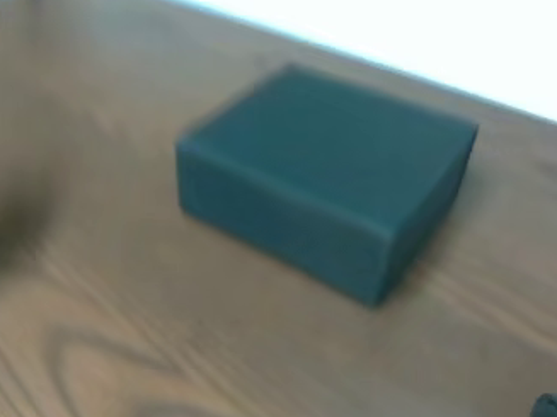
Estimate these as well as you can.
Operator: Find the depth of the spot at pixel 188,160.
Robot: roughly 18.7 inches
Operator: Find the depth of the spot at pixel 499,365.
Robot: roughly 15.9 inches
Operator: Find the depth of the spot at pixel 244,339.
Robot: roughly 16.3 inches
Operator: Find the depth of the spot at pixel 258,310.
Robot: roughly 17.1 inches
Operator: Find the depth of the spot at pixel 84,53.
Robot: roughly 30.6 inches
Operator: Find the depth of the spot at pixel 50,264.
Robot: roughly 18.3 inches
